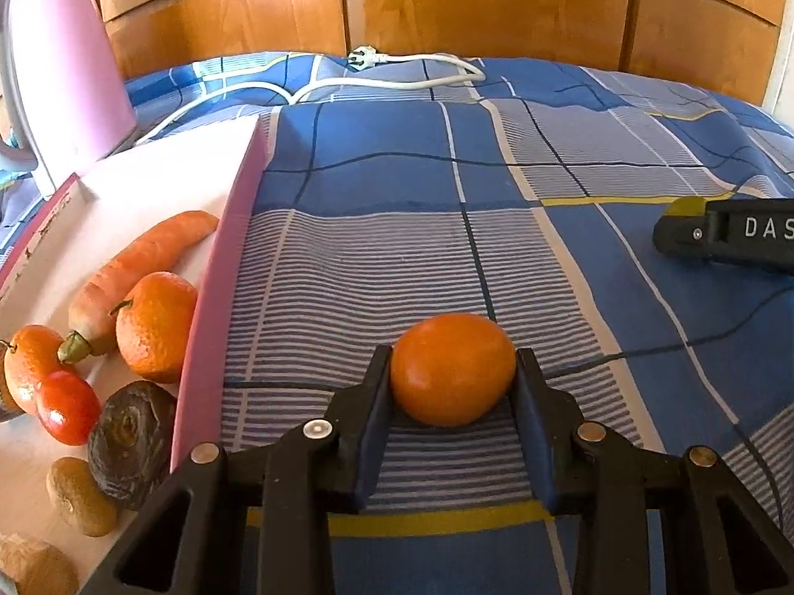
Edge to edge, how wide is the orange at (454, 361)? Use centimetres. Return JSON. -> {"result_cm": 3.6}
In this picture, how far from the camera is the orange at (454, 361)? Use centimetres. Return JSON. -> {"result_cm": 10.0}
